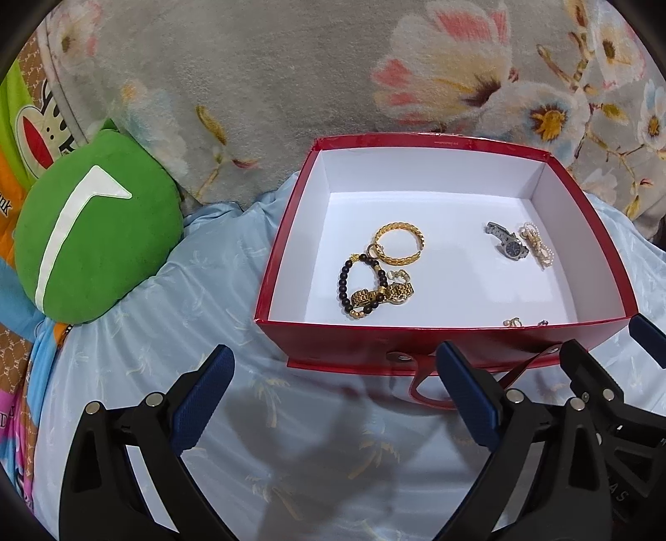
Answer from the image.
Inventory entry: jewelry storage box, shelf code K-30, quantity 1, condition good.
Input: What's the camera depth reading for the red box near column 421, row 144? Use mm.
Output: 271 millimeters
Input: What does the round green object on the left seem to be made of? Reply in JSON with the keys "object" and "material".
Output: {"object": "round green cushion", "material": "soft plush fabric"}
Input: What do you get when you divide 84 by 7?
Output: Dividing 84 by 7 gives 12.
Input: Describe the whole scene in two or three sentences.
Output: An open box with a white interior and red sides sits on light blue fabric, holding a few pieces of jewelry and a watch. A round green cushion with a white stripe lies to the left, and a greyish flowered fabric covers the background. Dark gripper fingers reach in from the bottom of the view.
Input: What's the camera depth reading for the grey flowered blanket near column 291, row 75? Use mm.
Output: 234 millimeters
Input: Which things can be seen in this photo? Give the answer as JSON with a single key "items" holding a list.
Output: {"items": ["red and white box", "gold-coloured bangle", "black beaded bracelet", "watch", "small jewelry pieces", "green cushion", "light blue fabric", "flowered fabric", "colourful printed fabric", "black gripper fingers"]}
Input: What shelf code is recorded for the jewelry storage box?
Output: Shelf code K-30.
